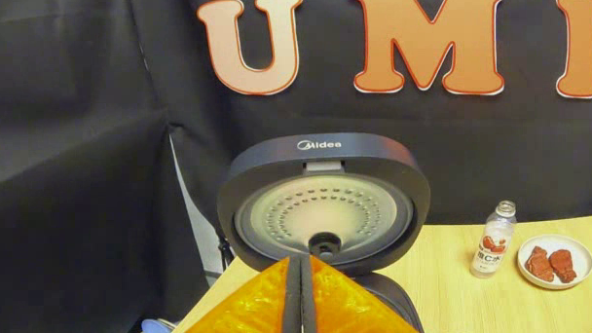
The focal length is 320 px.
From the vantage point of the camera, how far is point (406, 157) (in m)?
0.266

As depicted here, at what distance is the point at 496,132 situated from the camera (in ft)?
2.044

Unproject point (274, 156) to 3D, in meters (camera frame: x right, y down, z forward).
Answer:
(-0.019, -0.010, 0.271)

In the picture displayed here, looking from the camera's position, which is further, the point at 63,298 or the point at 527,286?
the point at 63,298

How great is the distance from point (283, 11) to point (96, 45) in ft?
1.798

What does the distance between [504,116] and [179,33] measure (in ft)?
3.164

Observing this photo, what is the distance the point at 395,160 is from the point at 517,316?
50.5 cm

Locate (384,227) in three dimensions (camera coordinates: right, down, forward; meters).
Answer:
(0.106, 0.085, 0.360)

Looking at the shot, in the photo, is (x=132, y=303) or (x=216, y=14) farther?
(x=132, y=303)

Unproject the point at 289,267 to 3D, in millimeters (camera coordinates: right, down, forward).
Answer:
(-3, 54, 140)

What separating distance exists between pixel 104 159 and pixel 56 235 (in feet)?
0.916

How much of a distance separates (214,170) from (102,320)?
2.431 feet

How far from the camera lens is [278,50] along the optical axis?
751mm

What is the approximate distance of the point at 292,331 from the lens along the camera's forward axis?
9.0 cm

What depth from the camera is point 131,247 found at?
2.914 feet

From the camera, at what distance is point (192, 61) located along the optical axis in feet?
2.957

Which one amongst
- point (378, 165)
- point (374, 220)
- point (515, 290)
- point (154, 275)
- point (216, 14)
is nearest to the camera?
point (378, 165)

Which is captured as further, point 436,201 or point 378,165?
point 436,201

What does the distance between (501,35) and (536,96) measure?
0.182m

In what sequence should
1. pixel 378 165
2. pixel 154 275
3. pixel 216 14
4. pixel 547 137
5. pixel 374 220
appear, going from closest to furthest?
pixel 378 165 → pixel 374 220 → pixel 547 137 → pixel 216 14 → pixel 154 275

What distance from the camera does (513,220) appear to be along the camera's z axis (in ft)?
1.573

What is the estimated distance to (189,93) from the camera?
3.145 feet

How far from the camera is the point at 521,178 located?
64.1 centimetres
